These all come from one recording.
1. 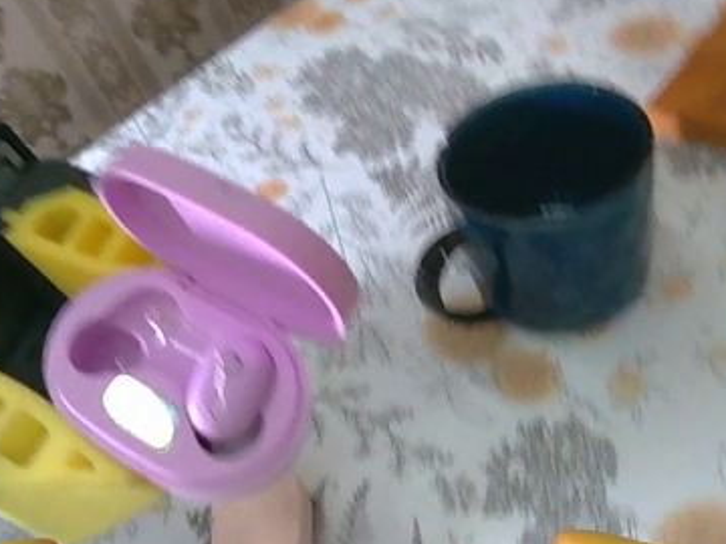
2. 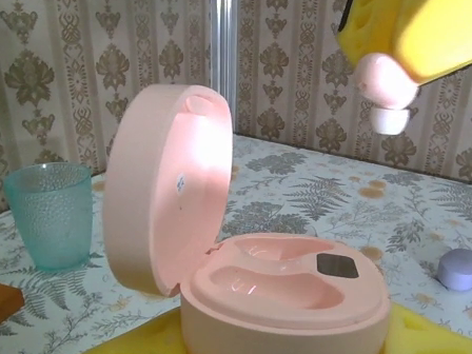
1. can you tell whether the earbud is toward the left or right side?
Right.
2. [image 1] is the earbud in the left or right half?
Left.
